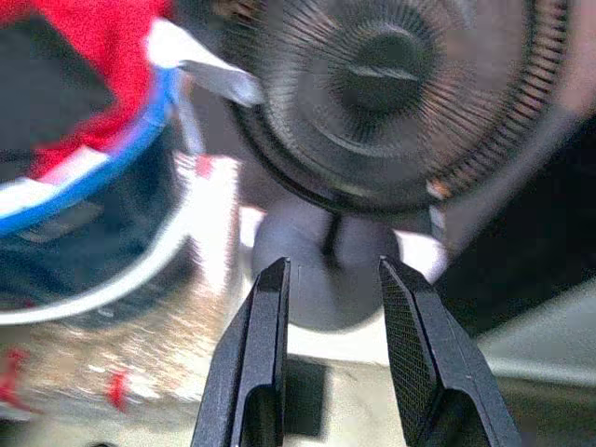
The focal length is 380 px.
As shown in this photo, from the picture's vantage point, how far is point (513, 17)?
1.031 ft

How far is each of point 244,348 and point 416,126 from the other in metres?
0.362

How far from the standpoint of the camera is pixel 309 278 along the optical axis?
0.742 m

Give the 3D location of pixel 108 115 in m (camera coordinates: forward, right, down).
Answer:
(0.297, -0.149, -0.082)

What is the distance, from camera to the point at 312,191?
1.424 ft

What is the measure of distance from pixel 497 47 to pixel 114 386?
0.521 meters

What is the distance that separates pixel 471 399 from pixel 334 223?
646mm

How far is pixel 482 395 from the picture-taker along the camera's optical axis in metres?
0.066

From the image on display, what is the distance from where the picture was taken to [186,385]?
427 mm

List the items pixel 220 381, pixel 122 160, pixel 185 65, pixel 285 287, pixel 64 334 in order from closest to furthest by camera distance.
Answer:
pixel 220 381 → pixel 285 287 → pixel 122 160 → pixel 185 65 → pixel 64 334

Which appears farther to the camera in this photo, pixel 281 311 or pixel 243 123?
pixel 243 123

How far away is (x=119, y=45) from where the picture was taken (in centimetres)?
31.2

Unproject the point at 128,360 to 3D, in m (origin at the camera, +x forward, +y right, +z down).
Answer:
(0.437, -0.195, 0.166)

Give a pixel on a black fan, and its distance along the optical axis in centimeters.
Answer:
(400, 94), 36.7 centimeters

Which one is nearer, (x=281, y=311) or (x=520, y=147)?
(x=281, y=311)

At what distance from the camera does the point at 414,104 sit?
37.4cm

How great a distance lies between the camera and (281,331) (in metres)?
0.078

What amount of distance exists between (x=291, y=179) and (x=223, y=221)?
0.615 feet
